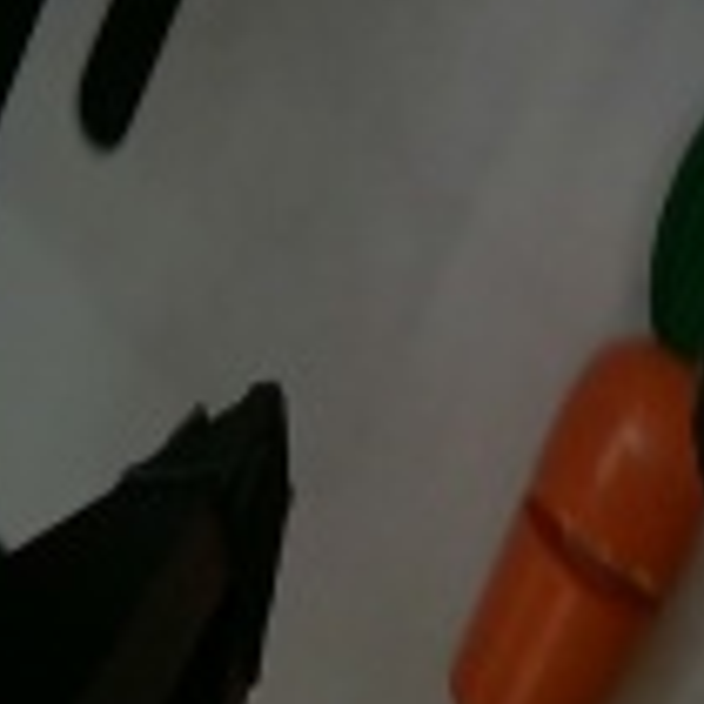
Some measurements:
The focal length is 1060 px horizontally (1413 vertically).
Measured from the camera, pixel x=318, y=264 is 0.291m away.
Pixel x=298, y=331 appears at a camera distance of 0.294m.
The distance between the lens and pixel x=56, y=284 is 0.331m.
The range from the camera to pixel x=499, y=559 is 0.249m.
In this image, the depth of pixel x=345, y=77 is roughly 0.285m.
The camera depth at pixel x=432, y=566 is 0.279m.
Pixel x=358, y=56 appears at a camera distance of 0.283m.
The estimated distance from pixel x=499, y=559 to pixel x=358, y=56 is 0.108m.
